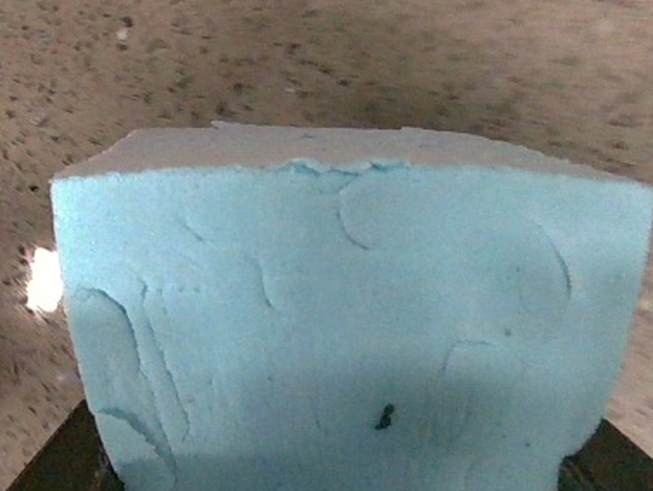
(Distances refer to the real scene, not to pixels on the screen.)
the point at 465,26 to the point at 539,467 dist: 4.5 inches
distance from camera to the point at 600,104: 6.8 inches
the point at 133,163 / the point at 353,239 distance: 0.9 inches
